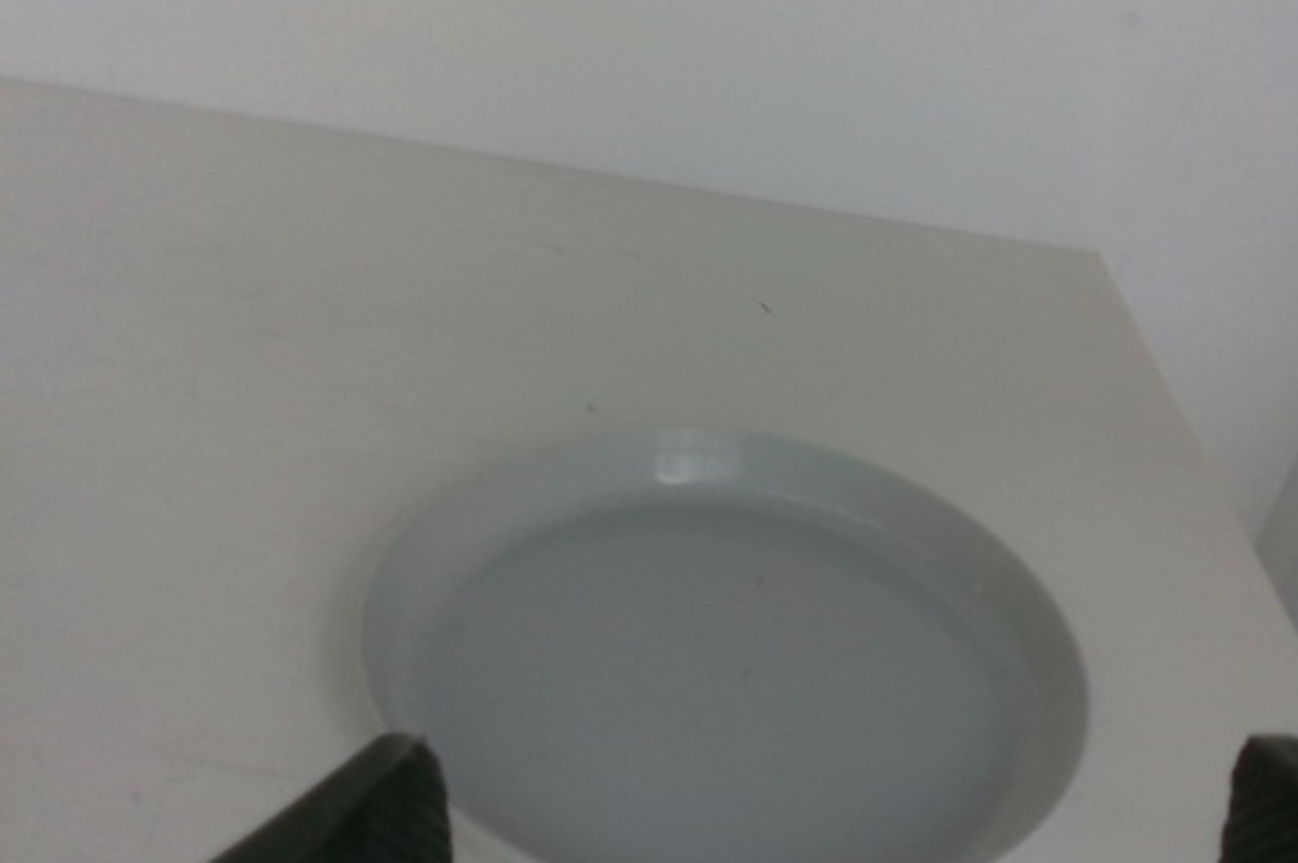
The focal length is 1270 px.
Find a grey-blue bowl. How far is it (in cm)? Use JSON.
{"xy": [726, 672], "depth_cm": 33.9}
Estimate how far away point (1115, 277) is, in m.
0.658
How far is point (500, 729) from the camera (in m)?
0.312
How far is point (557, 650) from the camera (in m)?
0.337
